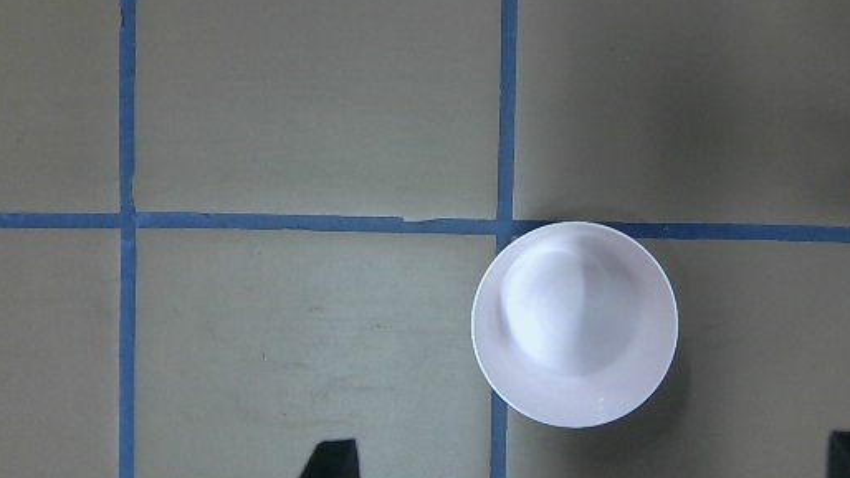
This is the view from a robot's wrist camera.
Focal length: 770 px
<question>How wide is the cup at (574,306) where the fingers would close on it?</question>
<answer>Probably around 0.119 m.</answer>
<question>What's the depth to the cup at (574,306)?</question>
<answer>About 0.485 m from the camera.</answer>
